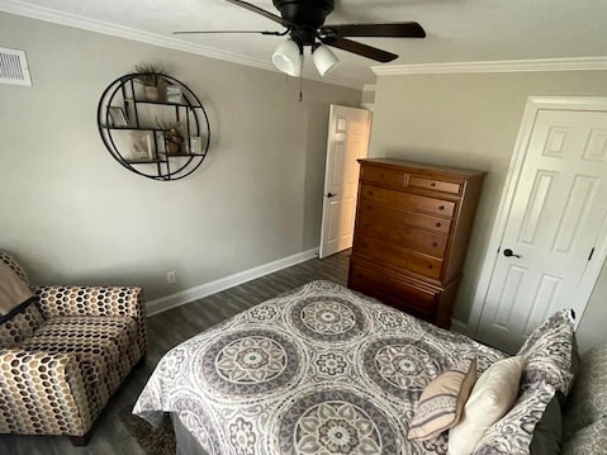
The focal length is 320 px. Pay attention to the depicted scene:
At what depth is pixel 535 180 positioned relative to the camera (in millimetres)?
2374

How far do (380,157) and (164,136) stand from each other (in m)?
1.97

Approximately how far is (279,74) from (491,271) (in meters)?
2.92

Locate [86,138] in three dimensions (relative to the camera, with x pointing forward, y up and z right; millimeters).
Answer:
(2582, 634, -1566)

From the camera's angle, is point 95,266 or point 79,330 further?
point 95,266

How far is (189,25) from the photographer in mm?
2366

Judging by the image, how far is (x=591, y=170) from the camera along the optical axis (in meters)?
2.14

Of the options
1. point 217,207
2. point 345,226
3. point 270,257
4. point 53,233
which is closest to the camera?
point 53,233

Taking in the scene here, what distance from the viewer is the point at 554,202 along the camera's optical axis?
7.58ft

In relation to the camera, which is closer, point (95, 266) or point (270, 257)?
point (95, 266)

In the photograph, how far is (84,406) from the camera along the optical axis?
179 cm

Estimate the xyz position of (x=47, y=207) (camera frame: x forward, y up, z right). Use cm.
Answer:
(252, 13, -182)

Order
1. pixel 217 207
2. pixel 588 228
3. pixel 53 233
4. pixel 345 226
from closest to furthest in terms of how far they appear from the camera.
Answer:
pixel 588 228 → pixel 53 233 → pixel 217 207 → pixel 345 226

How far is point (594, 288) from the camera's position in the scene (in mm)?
2191

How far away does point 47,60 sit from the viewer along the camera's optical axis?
93.1 inches

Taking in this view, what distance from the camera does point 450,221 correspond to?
2.41 meters

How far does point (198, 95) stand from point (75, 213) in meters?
1.40

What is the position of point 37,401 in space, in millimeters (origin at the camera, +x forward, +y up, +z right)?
(1743, -911, -1369)

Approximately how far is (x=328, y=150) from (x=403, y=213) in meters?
1.77

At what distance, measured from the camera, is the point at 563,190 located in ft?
7.44

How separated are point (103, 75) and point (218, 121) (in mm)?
921

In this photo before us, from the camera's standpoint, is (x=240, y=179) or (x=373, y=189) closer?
(x=373, y=189)

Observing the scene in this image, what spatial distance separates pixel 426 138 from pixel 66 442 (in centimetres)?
337
